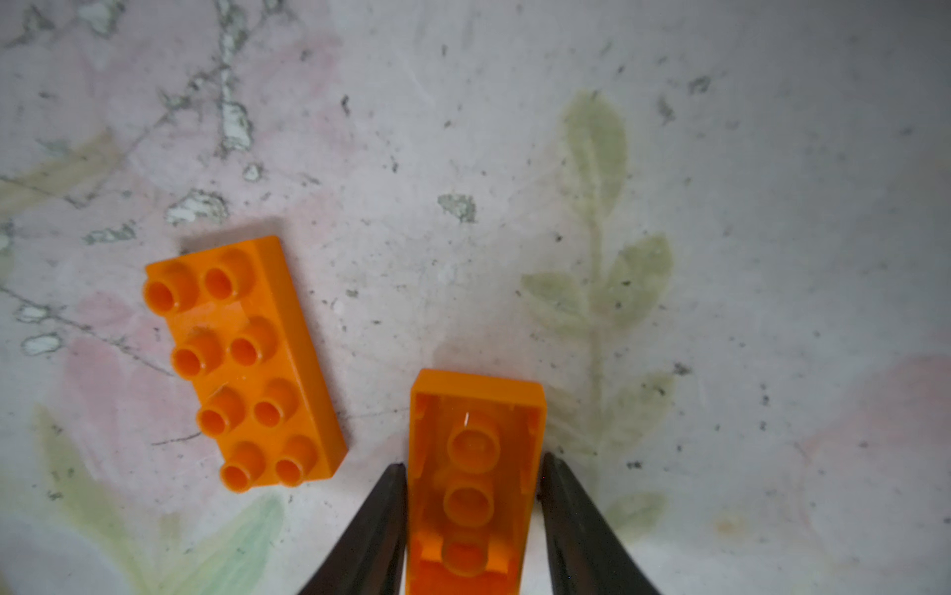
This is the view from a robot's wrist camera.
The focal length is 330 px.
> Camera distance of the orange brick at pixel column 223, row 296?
80 mm
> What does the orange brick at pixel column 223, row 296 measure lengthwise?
59 mm
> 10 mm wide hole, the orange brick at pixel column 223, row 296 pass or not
no
